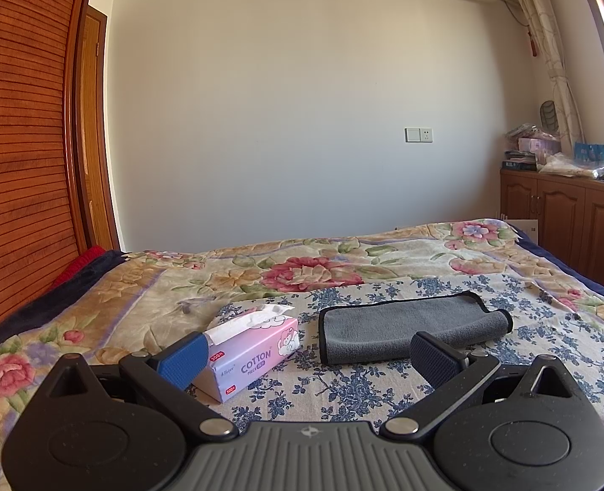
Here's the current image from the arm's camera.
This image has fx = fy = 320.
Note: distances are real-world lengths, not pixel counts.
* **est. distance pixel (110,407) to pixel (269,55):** 1.93 meters
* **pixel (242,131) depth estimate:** 1.72 meters
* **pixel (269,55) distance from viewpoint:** 1.60 meters
